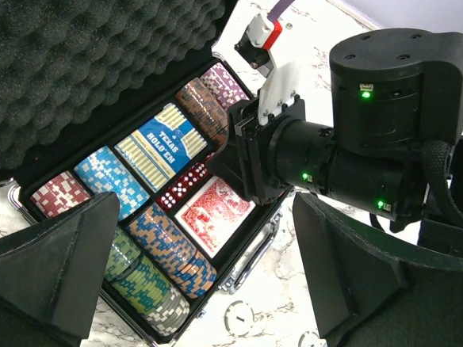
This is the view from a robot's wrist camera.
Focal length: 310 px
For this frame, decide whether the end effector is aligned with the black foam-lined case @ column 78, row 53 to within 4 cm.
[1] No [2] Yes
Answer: 1
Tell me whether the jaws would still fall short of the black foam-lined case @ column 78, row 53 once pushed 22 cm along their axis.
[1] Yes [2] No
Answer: 2
